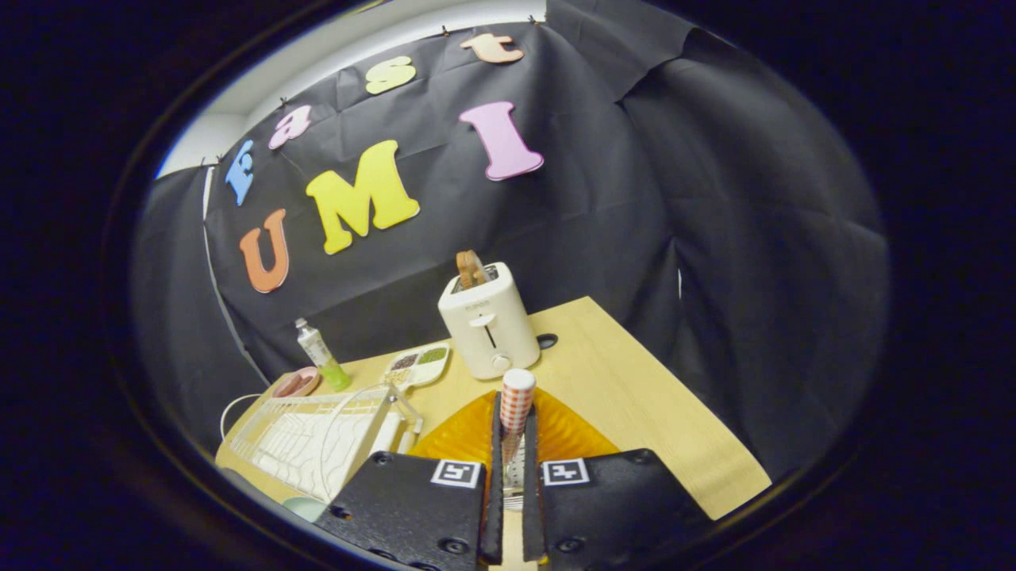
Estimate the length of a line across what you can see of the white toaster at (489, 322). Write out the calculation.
Actual span ≈ 12.4 cm
Edges: (451, 338), (524, 308)
Span in the image = √((524 − 451)² + (338 − 308)²) = 79 px
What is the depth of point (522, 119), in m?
0.586
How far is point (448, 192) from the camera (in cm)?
63.2
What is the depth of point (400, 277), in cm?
67.2
